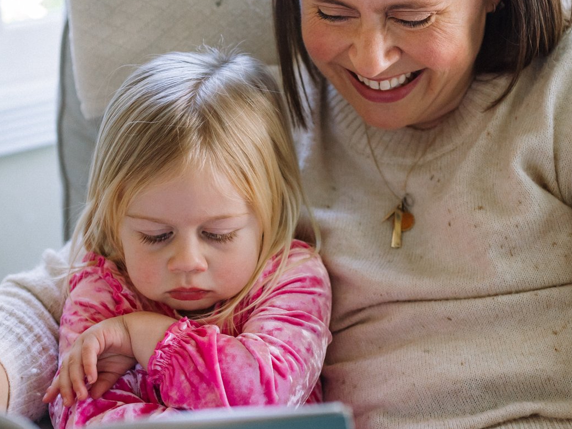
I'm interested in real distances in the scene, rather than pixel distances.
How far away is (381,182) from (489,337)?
232 millimetres

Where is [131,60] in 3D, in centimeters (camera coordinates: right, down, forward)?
(-19, -19, 131)

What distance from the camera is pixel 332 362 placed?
3.91 ft

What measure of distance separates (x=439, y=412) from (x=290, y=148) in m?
0.33

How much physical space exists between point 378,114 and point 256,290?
230mm

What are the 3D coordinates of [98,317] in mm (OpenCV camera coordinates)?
(-195, 107, 1124)

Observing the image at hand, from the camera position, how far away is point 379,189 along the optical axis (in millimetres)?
1221

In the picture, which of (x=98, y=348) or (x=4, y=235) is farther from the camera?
(x=4, y=235)

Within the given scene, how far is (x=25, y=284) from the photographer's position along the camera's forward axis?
122cm

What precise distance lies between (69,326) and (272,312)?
0.71 ft

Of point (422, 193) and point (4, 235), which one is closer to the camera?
point (422, 193)

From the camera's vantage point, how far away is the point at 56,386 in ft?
3.56

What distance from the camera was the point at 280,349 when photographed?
1039mm

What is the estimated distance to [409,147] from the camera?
3.96ft

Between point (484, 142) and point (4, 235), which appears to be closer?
point (484, 142)

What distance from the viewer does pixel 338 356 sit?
3.90 ft

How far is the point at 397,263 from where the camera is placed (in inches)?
46.0

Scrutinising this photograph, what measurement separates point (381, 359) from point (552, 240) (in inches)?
8.4

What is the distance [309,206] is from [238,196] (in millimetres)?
167

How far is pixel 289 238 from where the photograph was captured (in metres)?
1.16

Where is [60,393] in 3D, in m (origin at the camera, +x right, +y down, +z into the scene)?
(-0.23, 0.18, 1.10)
